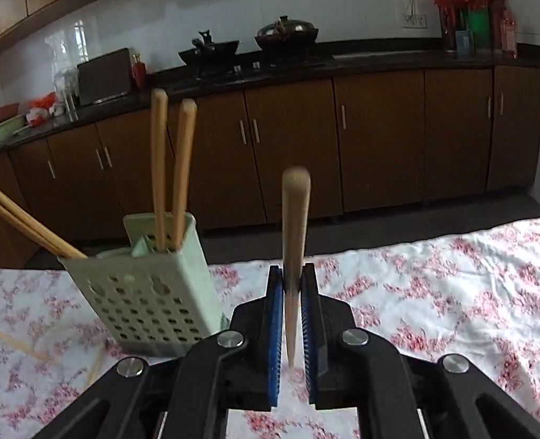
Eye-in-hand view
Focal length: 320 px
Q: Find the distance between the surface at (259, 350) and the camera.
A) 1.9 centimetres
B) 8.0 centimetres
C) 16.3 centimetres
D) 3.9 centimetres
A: B
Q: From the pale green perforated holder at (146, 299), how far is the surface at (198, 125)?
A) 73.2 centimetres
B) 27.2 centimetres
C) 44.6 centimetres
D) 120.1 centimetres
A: D
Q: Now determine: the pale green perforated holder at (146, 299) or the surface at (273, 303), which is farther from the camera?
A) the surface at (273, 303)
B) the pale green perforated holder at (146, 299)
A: B
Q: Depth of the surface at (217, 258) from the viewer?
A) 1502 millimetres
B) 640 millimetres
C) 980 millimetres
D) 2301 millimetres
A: A
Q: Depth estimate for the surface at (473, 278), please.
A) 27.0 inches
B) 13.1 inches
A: B
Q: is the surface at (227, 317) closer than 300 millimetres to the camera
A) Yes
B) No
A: B
